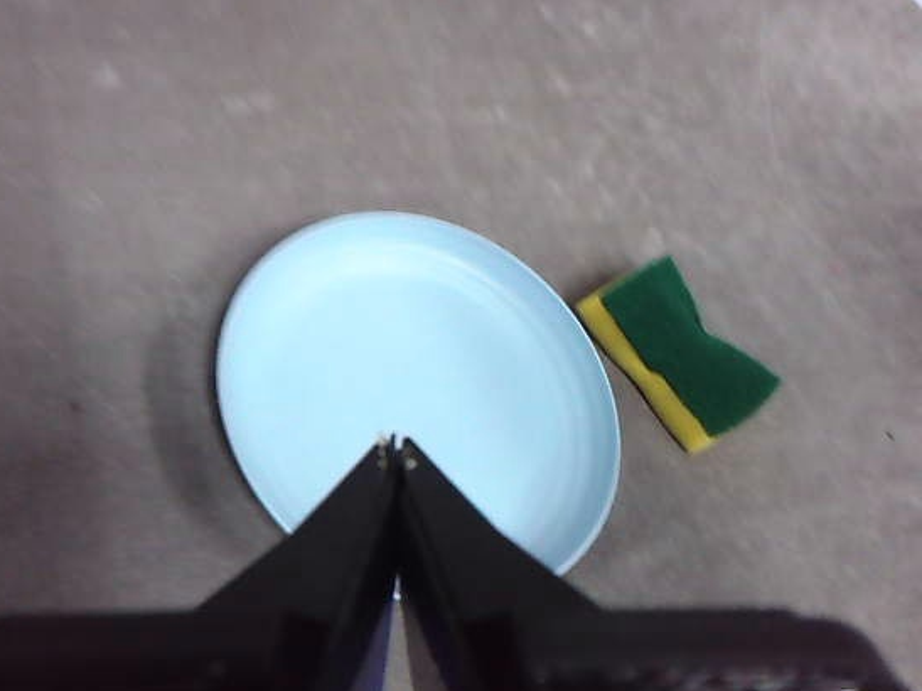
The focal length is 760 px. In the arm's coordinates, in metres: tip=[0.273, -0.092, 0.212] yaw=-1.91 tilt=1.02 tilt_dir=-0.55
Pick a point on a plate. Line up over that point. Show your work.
Plate: pixel (417, 361)
Spot straight below the gripper: (222, 682)
Error right in the picture ≈ 0.077 m
Error up in the picture ≈ 0.151 m
Picture right, in the arm's axes = (cos(yaw), sin(yaw)) = (cos(-1.91), sin(-1.91)) = (-0.333, -0.943)
Picture up, in the arm's axes = (-sin(yaw), cos(yaw)) = (0.943, -0.333)
Move = error right · picture right + error up · picture up = 0.077 · (-0.333, -0.943) + 0.151 · (0.943, -0.333) = (0.117, -0.123) m
New position = tip + move = (0.273, -0.092) + (0.117, -0.123) = (0.390, -0.215) m
Length of the move = √(0.117² + (-0.123)²) = 0.170 m
Lined up before the move (within 0.02 m)? 0.170 ≥ 0.02, so no
